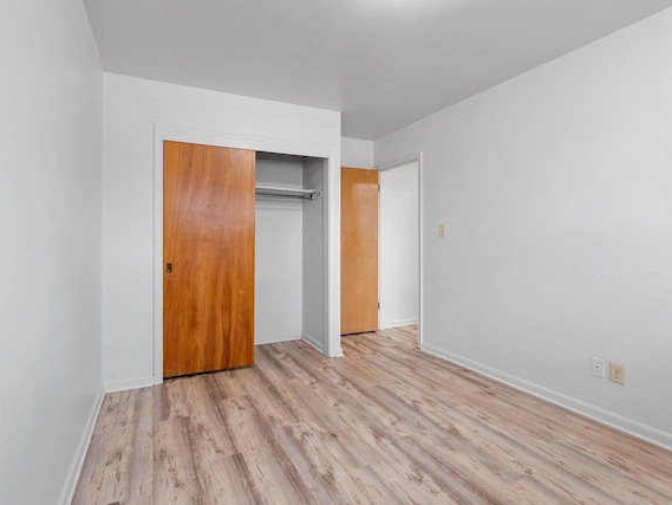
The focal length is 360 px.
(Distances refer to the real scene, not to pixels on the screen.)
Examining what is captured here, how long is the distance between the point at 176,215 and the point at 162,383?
135 cm

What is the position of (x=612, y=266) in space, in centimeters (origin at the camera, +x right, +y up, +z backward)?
(171, -9, -234)

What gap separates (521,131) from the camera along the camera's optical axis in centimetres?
287

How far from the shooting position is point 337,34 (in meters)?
2.27

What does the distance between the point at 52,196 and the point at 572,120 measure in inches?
119

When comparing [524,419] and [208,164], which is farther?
[208,164]

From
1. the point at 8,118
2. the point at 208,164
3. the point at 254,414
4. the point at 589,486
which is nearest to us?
the point at 8,118

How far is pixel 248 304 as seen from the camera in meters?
3.19

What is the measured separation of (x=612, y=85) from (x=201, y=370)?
3566 millimetres

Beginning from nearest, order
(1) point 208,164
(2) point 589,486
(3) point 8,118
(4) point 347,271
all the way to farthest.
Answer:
(3) point 8,118
(2) point 589,486
(1) point 208,164
(4) point 347,271

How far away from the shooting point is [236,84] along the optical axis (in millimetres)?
2930

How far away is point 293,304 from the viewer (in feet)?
13.6

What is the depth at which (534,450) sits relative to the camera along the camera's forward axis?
79.4 inches

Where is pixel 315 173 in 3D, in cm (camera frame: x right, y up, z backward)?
(-22, 84, -383)

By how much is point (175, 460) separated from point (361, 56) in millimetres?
2744

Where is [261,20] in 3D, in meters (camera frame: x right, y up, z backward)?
(-0.44, 1.36, -2.11)

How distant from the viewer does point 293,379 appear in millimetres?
2959

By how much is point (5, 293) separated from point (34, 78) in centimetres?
73

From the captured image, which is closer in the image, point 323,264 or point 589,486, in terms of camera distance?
point 589,486

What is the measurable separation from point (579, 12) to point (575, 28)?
0.18 m

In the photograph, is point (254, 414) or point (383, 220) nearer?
point (254, 414)

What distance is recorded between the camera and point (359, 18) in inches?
83.2

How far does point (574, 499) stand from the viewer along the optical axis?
164 cm
